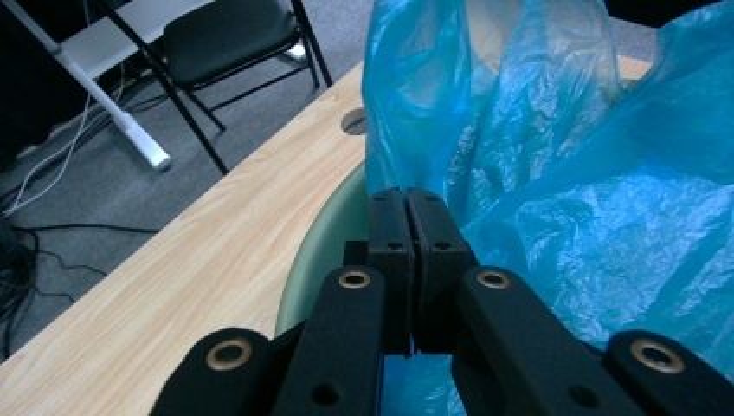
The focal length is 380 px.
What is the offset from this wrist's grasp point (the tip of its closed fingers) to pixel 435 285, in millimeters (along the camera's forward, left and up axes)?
(-34, -5, -9)

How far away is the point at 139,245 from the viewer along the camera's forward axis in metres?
1.258

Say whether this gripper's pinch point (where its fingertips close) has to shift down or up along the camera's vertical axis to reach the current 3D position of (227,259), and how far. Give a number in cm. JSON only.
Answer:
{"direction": "down", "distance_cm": 4.6}

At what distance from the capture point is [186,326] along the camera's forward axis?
361 mm

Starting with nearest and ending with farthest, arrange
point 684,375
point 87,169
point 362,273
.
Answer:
point 684,375 → point 362,273 → point 87,169

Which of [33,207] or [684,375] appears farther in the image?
[33,207]

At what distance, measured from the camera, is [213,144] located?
147.3 cm

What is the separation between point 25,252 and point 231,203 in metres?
1.360

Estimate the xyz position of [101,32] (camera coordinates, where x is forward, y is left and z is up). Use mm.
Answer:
(1438, 1026, 681)

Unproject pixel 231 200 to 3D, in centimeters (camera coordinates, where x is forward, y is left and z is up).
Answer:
(44.4, 16.1, 1.0)

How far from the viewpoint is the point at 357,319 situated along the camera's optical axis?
6.2cm

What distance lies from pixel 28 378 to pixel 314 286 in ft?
1.363

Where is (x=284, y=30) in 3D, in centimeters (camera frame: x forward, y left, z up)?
(100.8, 22.2, 47.9)

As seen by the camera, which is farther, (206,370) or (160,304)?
(160,304)

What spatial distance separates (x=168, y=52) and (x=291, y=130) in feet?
2.604

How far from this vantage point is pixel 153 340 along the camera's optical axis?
36.0 cm

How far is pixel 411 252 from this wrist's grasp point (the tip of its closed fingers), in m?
0.033

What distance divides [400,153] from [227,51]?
39.71 inches

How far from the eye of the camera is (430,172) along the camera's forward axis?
0.147 meters

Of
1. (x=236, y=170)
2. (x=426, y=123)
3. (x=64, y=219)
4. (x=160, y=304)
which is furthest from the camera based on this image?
(x=64, y=219)

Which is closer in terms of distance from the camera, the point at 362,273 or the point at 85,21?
the point at 362,273

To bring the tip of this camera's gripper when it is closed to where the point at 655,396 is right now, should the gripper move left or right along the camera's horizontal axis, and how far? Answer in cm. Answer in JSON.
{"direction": "right", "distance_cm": 2.9}

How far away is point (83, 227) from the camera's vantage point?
136.1 cm

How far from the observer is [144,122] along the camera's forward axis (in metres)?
1.661

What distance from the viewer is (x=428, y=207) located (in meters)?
0.101

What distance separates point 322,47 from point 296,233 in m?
1.515

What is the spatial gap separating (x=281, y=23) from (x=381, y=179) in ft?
3.410
